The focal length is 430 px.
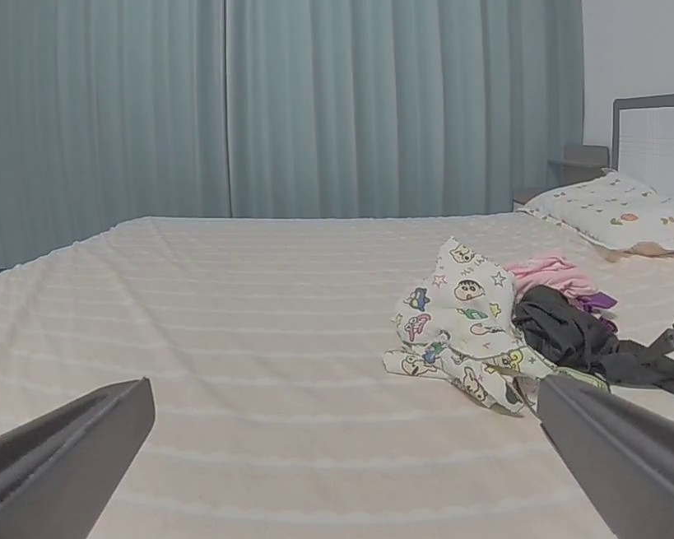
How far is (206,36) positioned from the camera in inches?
67.40

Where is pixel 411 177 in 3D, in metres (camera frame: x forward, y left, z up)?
(1.899, -0.339, 0.413)

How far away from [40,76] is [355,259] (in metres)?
1.959

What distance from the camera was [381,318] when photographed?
0.790 metres

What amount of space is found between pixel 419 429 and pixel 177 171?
5.848ft

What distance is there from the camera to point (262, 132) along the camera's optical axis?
1.855m

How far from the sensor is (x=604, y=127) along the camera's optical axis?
1615 mm

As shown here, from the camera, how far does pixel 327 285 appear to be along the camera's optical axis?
0.956 m

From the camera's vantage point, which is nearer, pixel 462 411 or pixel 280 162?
pixel 462 411

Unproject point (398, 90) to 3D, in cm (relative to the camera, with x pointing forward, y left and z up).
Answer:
(177.6, -27.8, 79.1)

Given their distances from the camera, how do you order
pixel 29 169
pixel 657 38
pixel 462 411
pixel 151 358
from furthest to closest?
pixel 29 169 > pixel 657 38 > pixel 151 358 > pixel 462 411

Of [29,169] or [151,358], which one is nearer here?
[151,358]

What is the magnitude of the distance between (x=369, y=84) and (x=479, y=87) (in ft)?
1.678

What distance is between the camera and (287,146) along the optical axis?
1.872 m

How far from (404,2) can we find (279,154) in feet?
2.957

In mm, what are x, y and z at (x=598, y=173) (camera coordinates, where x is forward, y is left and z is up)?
(1584, -1099, 363)

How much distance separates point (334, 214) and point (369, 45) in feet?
2.584

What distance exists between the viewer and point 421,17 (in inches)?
65.47

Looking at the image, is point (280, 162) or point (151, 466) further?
point (280, 162)

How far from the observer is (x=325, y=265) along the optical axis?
3.616 ft

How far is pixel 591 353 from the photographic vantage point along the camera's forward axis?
0.558m

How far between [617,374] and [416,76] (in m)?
1.584

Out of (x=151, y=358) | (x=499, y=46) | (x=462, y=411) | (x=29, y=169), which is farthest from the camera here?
(x=29, y=169)
